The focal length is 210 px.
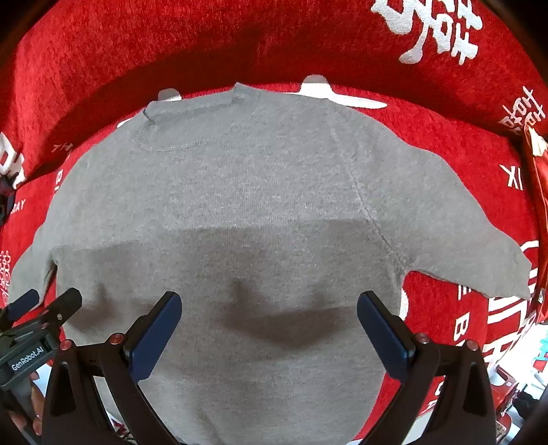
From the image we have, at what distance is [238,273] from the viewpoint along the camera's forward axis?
0.557ft

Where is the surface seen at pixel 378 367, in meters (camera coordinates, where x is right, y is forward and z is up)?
(0.104, 0.150, -0.127)

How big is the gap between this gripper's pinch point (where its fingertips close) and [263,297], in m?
0.040

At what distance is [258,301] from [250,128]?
165 mm

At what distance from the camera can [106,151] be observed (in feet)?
0.653

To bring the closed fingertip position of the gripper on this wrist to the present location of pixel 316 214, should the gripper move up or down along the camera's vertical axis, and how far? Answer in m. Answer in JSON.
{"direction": "up", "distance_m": 0.054}

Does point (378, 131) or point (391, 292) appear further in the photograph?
point (378, 131)

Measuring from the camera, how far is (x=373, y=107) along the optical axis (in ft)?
0.694

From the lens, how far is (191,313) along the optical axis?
0.539ft

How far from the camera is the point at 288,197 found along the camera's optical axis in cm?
18.1

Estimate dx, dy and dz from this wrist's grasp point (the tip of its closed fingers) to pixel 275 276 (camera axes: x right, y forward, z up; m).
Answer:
(0.004, 0.039, 0.003)

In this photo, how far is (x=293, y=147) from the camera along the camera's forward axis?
19.0 cm

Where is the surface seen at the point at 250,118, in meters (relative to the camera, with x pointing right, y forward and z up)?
(-0.020, 0.197, 0.121)

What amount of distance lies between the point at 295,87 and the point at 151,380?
0.376m

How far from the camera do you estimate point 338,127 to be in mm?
193

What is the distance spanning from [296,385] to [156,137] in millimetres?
293

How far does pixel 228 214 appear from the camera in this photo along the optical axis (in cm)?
18.0

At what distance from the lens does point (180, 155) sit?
0.193 meters

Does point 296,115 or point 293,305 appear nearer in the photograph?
point 293,305

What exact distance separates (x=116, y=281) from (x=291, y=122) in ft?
0.799

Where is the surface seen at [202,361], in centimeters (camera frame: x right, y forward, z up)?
(-6.0, 15.6, -11.3)

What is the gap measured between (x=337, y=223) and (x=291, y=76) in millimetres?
192

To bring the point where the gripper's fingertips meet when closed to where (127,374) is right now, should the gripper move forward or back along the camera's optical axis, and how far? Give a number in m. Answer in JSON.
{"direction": "back", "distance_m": 0.084}

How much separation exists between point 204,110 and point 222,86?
0.165 feet
